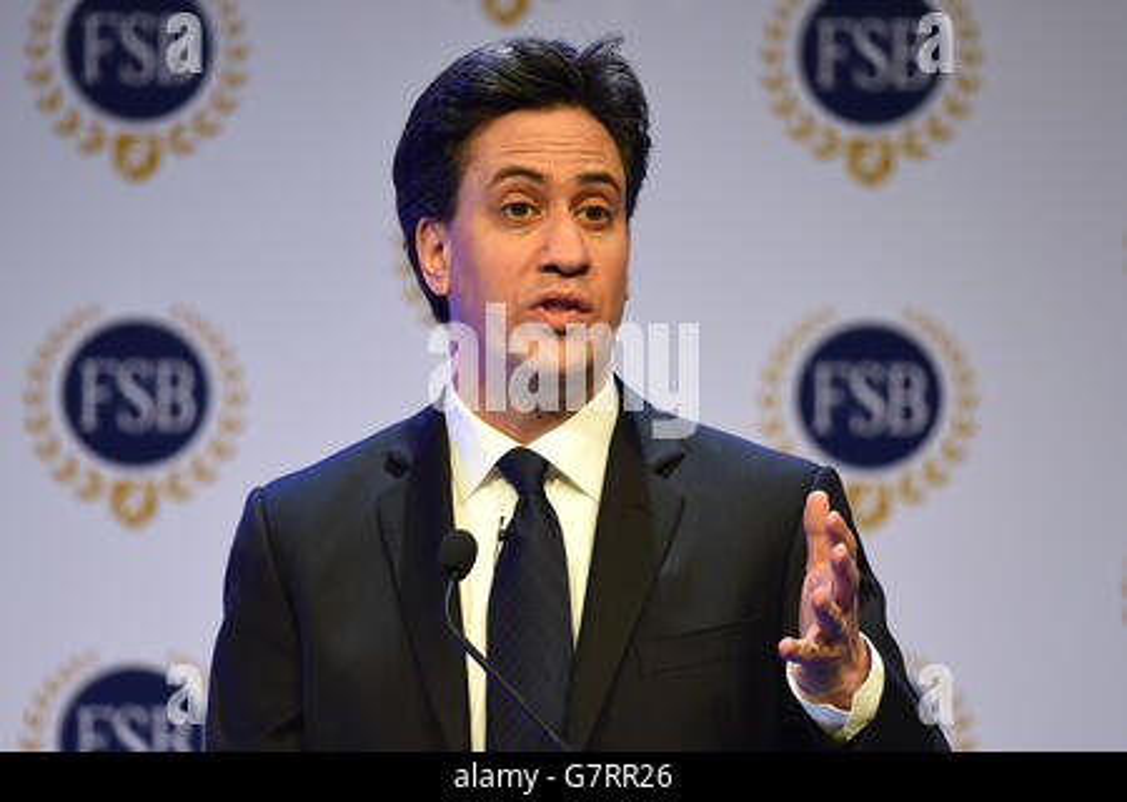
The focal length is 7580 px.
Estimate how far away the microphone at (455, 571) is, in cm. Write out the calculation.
Edges: (451, 528), (551, 748)
Real size across the view ≈ 17.5 cm
Size in the image = √((551 − 451)² + (748 − 528)²) = 242 px
Distance = focal length × real size ÷ size in the image = 7580 × 17.5 ÷ 242 = 548.1 cm
